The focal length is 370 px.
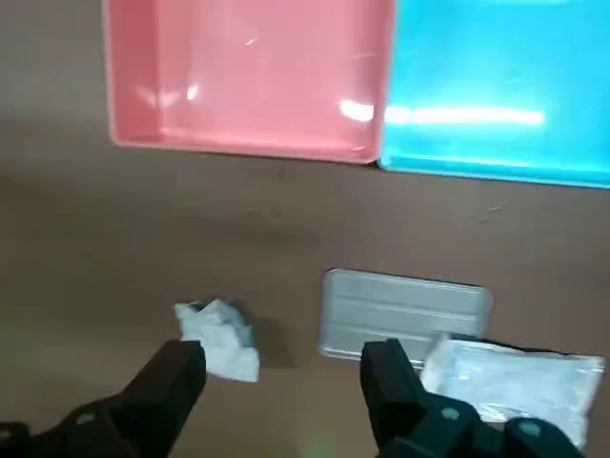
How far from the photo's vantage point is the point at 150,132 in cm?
52.6

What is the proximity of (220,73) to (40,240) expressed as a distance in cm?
40.5

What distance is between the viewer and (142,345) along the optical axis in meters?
0.627

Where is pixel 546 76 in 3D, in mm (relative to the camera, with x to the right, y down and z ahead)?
(309, -202, 472)

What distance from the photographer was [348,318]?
575mm

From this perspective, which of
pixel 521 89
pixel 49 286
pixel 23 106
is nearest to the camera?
pixel 521 89

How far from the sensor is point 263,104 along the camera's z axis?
0.515m

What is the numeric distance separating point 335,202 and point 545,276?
1.065 ft

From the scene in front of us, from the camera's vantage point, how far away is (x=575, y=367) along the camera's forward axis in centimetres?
55.6

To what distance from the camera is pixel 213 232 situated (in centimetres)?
56.7

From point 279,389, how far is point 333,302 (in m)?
0.184

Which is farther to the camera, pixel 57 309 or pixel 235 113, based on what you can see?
pixel 57 309

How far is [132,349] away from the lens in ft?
2.071

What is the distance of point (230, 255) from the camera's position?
0.573 meters

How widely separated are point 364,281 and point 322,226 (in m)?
0.105

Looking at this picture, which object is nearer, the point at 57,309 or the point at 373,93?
the point at 373,93

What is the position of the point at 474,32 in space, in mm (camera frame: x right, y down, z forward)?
(213, -257, 469)

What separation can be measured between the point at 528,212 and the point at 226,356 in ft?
1.583

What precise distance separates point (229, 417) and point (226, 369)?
0.149m

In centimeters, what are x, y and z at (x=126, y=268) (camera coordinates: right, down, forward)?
(-29.5, 5.8, 59.6)

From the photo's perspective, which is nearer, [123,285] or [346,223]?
[346,223]

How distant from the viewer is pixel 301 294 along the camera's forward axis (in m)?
0.576

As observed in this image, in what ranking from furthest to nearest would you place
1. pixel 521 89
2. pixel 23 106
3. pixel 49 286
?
pixel 49 286, pixel 23 106, pixel 521 89
